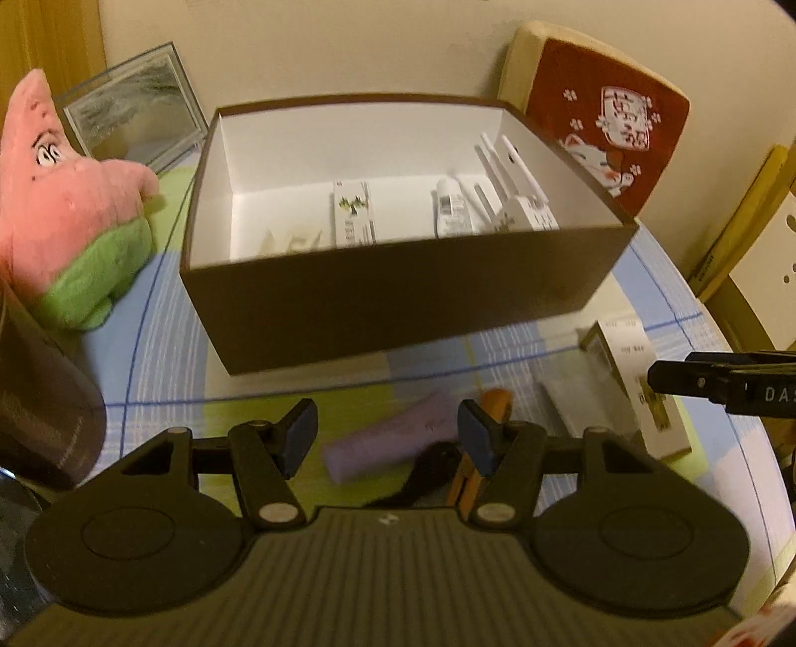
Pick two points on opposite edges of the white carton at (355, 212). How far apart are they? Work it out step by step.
Physical span: about 3.5 cm
Endpoints: (334, 214), (369, 212)
Span in the image = sqrt((369 - 334)^2 + (214 - 212)^2) = 35 px
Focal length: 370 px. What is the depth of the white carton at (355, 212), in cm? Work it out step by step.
Distance from the camera = focal length * physical span / span in the image = 370 * 3.5 / 35 = 37.0 cm
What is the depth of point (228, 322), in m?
0.21
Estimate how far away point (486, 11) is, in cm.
42.2
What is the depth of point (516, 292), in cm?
27.4
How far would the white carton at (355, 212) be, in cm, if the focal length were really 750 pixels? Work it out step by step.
Distance from the camera = focal length * physical span / span in the image = 750 * 3.5 / 35 = 75.0 cm
